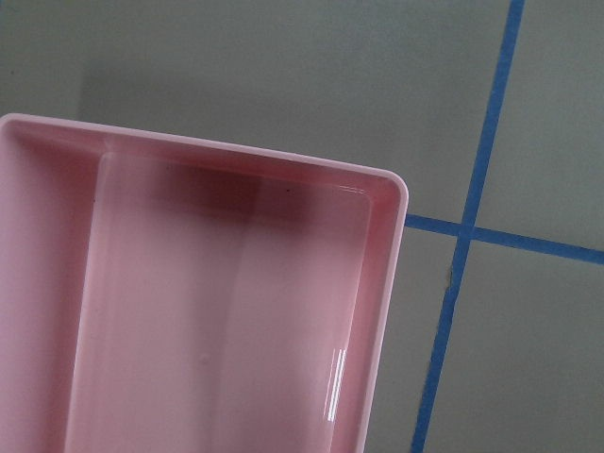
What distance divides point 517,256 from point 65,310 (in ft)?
1.172

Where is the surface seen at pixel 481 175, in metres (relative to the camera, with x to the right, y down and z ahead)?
(0.137, -0.038, 0.335)

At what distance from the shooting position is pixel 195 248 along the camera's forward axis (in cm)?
35.2

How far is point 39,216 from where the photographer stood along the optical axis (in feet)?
0.990

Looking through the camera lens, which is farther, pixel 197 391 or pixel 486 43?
pixel 197 391

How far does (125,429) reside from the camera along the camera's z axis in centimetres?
36.4

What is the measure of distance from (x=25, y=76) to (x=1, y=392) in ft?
0.806

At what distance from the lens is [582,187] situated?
33.0 cm

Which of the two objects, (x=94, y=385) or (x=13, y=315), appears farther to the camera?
(x=94, y=385)

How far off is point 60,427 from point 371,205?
0.313m

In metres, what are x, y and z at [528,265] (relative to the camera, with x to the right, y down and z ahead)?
(0.173, 0.031, 0.336)

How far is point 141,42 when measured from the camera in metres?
0.350

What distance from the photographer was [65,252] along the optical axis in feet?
1.097

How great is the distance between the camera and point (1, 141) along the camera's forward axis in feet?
0.854

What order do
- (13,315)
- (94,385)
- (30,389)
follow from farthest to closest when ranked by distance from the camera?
1. (94,385)
2. (30,389)
3. (13,315)

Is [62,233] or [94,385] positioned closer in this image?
[62,233]

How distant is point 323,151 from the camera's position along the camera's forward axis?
1.127ft

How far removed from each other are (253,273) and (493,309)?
0.190 meters

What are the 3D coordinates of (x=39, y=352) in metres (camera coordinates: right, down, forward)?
(-0.196, 0.095, 0.323)

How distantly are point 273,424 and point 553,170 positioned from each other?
0.297 metres

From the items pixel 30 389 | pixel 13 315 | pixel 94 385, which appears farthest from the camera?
pixel 94 385

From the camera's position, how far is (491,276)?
13.35 inches

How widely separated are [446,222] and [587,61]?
0.157 m
